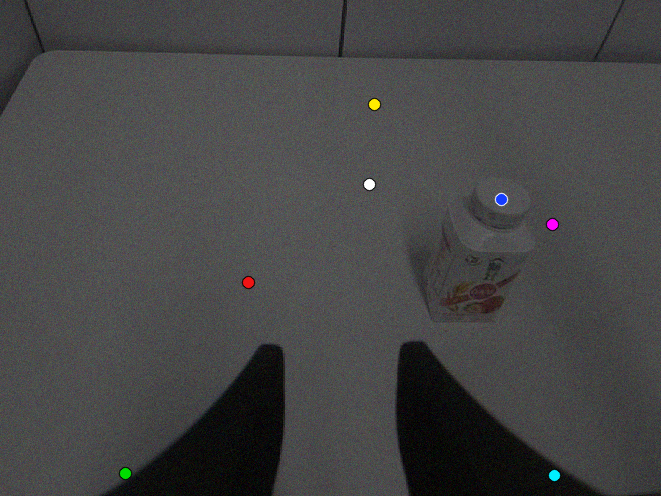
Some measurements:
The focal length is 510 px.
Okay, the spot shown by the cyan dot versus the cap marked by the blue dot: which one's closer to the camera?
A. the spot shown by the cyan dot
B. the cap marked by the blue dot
A
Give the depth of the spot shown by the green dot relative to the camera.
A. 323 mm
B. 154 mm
A
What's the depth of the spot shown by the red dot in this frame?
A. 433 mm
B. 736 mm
A
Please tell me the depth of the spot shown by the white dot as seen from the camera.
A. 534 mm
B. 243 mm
A
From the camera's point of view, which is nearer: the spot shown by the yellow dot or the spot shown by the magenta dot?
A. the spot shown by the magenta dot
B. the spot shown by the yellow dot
A
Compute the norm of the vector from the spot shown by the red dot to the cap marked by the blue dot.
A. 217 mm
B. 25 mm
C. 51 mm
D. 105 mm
A
